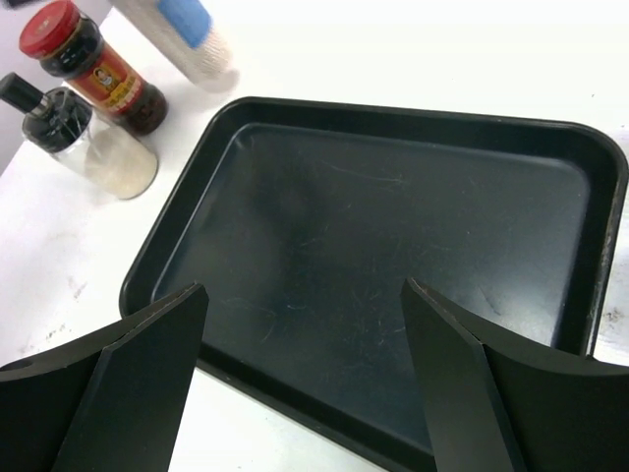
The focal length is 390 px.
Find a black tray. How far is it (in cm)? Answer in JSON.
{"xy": [305, 208], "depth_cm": 32.8}
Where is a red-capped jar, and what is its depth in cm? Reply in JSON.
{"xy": [60, 36], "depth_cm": 34.6}
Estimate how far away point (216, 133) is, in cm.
38.3
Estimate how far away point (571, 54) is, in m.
0.29
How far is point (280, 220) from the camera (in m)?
0.33
